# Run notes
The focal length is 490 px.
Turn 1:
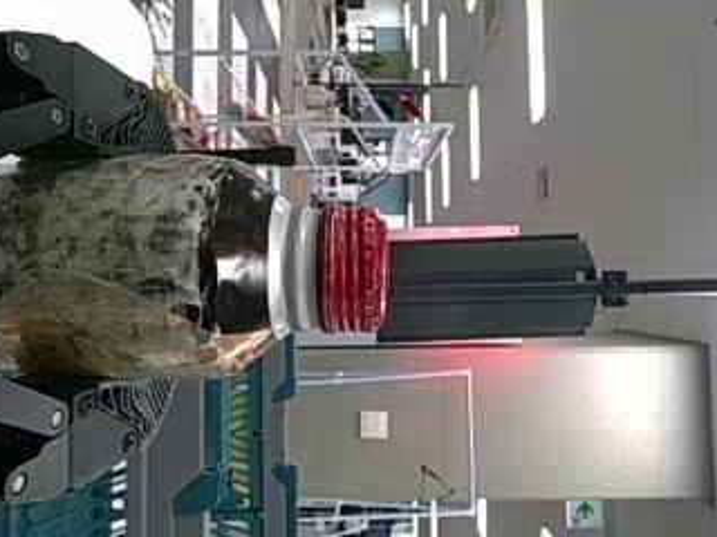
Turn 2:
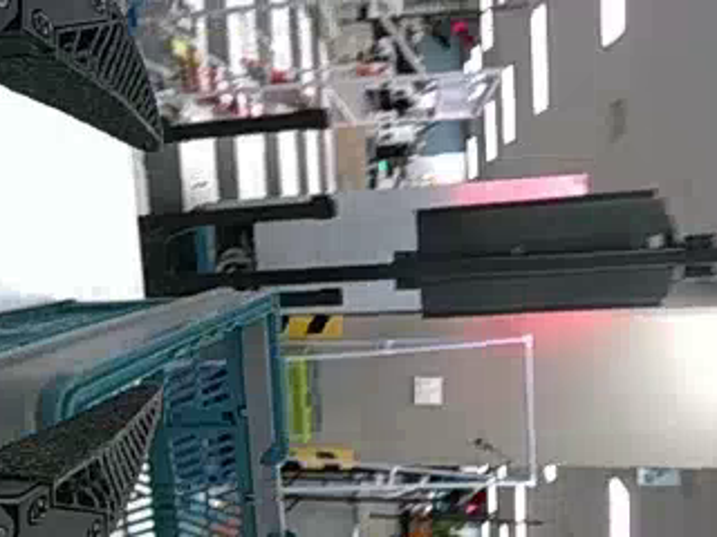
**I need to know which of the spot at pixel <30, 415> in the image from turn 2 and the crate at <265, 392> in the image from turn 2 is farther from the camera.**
crate at <265, 392> in the image from turn 2

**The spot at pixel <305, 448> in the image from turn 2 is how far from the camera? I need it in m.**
2.33

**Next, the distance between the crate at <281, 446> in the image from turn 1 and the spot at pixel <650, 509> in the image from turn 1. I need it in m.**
2.88

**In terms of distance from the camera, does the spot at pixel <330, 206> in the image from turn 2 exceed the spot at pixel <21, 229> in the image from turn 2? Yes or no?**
yes

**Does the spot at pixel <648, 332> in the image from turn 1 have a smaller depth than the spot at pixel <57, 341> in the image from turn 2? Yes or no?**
no

